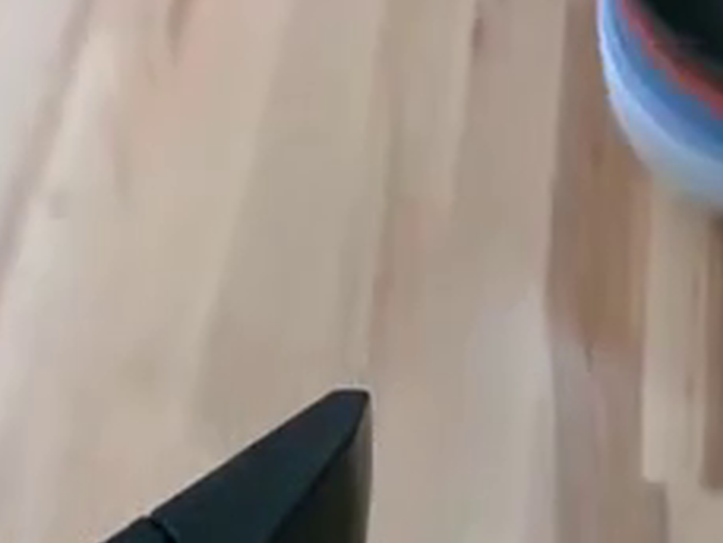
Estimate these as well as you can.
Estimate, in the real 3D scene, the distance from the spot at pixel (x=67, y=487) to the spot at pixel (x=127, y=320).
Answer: 0.070 m
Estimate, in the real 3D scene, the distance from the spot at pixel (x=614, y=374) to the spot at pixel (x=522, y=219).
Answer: 0.079 m
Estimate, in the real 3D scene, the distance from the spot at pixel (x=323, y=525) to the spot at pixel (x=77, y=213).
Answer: 0.392 m
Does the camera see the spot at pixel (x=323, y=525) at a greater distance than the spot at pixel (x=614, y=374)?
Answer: no
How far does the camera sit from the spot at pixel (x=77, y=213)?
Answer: 0.455 m
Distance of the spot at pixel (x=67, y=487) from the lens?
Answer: 0.404 m
